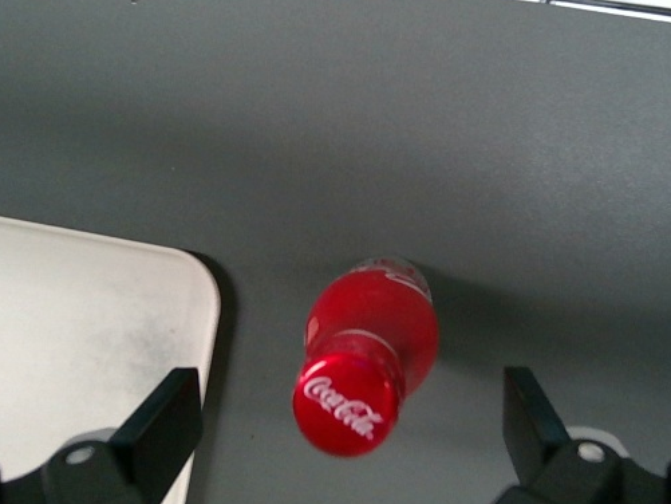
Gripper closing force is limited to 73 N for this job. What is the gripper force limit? The gripper's closing force is limited to 73 N.
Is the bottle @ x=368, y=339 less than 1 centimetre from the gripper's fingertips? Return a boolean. False
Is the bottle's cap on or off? On
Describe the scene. A small red Coca-Cola bottle stands on a plain grey surface between two black gripper fingers. A pale, round-cornered flat object lies at the left. The bottle casts a soft shadow to the right.
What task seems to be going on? The open gripper seems to be lining up to pick up the red Coca-Cola bottle.
